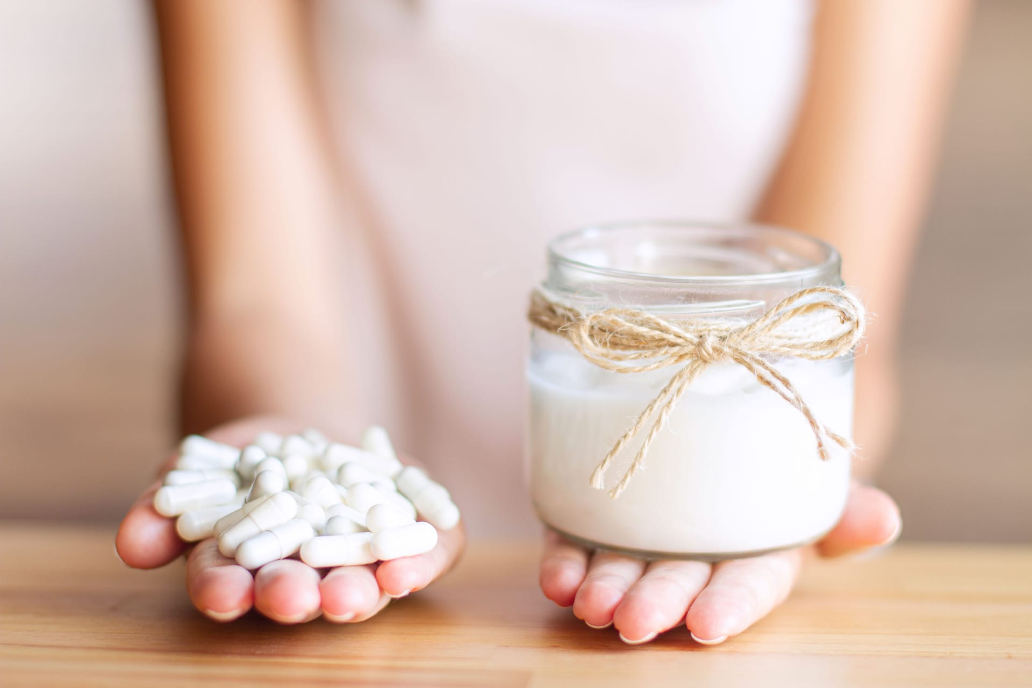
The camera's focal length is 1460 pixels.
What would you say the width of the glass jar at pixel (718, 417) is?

8.4 centimetres

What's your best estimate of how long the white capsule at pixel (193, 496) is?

2.1 centimetres

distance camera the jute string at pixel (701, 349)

35.6 centimetres

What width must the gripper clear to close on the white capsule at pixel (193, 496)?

0.6 centimetres

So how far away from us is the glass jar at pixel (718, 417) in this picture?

36.4 centimetres

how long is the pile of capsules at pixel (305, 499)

7.7 centimetres

